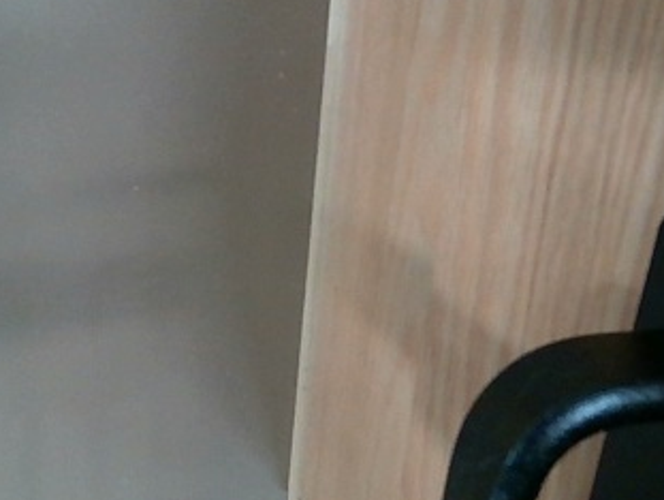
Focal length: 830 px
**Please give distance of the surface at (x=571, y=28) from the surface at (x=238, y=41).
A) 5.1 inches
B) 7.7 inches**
B

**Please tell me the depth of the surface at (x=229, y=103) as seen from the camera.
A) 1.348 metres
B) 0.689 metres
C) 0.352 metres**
C

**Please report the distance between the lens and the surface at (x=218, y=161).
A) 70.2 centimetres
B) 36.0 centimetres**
B

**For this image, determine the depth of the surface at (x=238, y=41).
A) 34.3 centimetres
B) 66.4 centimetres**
A

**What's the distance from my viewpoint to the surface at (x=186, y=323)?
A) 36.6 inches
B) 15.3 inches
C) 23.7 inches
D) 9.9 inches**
B

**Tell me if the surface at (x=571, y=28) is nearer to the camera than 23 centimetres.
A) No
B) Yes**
B

